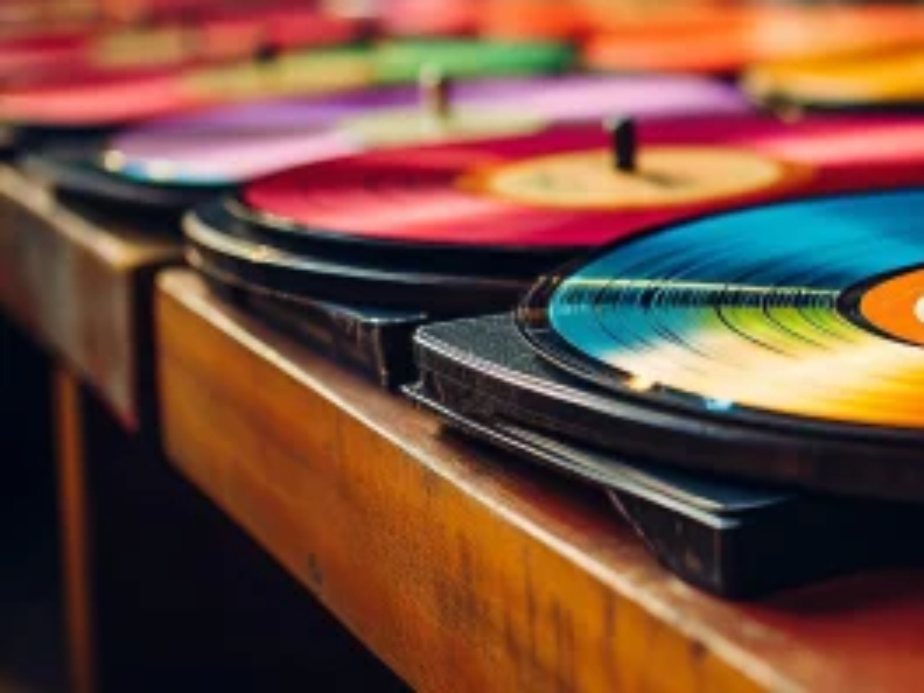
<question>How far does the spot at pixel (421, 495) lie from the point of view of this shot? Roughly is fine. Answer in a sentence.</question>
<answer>From the lens, the spot at pixel (421, 495) is about 38 inches away.</answer>
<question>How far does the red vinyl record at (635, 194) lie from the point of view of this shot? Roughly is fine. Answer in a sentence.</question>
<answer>From the lens, the red vinyl record at (635, 194) is about 46 inches away.</answer>
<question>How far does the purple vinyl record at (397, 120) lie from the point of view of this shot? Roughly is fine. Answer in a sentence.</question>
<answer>From the lens, the purple vinyl record at (397, 120) is about 57 inches away.</answer>
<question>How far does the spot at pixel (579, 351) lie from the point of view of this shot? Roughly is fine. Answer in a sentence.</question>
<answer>From the lens, the spot at pixel (579, 351) is about 36 inches away.</answer>
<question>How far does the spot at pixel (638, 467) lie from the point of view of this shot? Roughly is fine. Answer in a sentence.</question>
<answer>From the lens, the spot at pixel (638, 467) is about 35 inches away.</answer>
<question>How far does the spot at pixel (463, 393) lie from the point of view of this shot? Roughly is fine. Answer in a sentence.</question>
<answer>From the lens, the spot at pixel (463, 393) is about 37 inches away.</answer>
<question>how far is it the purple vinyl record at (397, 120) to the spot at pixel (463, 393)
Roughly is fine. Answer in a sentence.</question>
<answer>The purple vinyl record at (397, 120) and the spot at pixel (463, 393) sit about 20 inches from each other.</answer>
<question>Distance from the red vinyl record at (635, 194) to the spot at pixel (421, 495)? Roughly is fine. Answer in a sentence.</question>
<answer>From the spot at pixel (421, 495) to the red vinyl record at (635, 194) it is 9 inches.</answer>
